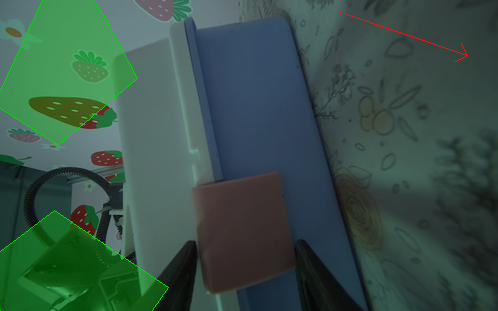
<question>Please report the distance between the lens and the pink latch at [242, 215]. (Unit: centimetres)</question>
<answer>8.8 centimetres.</answer>
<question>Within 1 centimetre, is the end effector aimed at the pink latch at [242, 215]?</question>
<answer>No.</answer>
